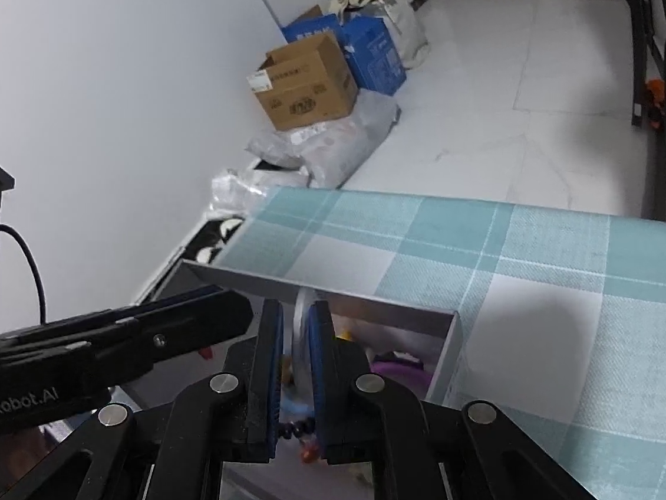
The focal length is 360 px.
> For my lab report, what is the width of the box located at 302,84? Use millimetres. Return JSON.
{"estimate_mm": 287}
